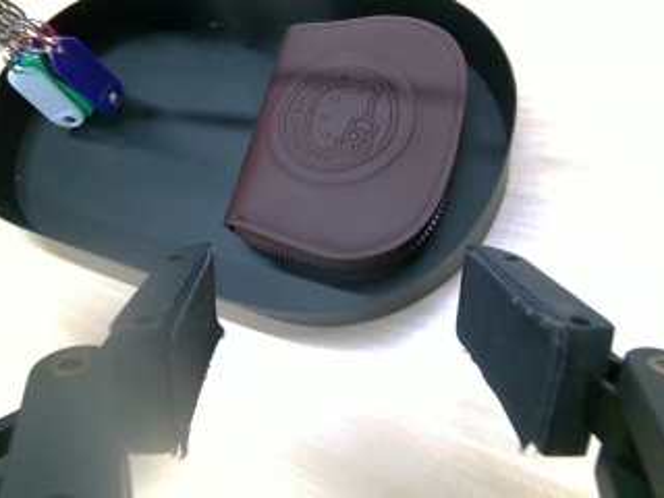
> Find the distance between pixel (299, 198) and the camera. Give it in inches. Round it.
7 inches
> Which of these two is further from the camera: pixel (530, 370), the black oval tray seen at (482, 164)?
The black oval tray seen at (482, 164)
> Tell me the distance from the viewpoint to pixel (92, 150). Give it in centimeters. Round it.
26 centimeters
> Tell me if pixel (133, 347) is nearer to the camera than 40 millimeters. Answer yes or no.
No
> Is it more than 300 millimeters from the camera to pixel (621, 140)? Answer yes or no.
No
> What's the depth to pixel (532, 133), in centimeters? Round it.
19 centimeters
